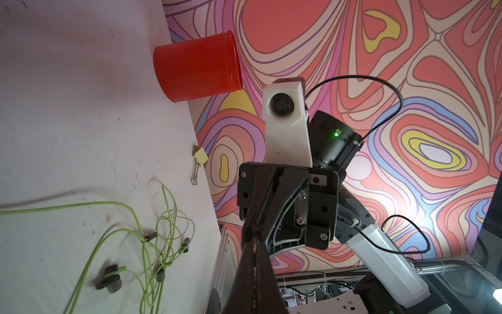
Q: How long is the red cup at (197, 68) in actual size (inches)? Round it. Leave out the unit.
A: 6
